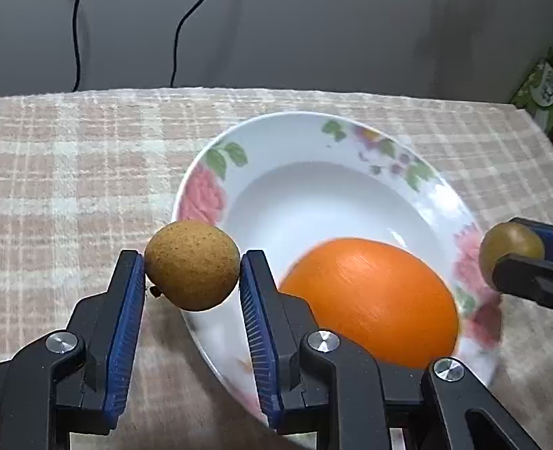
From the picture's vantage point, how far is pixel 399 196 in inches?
9.49

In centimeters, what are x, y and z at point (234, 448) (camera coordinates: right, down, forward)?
(-1.3, 9.3, 15.5)

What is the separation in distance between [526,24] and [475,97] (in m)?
0.181

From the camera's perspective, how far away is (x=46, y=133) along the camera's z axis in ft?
0.652

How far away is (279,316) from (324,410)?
26 millimetres

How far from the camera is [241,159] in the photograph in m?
0.204

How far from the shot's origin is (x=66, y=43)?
0.360 m

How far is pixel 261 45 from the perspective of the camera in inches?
18.18

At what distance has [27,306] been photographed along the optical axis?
0.151 m

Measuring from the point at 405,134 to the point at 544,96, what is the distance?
0.648 meters

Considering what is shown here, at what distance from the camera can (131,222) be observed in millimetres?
192

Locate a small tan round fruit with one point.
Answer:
[192, 265]

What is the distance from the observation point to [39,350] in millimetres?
73

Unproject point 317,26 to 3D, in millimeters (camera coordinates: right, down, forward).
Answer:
(57, -235, 465)

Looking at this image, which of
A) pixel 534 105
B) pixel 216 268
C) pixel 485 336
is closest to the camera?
pixel 216 268

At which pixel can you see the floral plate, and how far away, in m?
(269, 146), 0.216 m

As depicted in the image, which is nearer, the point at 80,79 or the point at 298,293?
the point at 298,293

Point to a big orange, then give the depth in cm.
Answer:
(371,302), 13.7 cm

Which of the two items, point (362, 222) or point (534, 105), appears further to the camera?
point (534, 105)

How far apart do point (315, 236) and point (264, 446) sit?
0.354ft
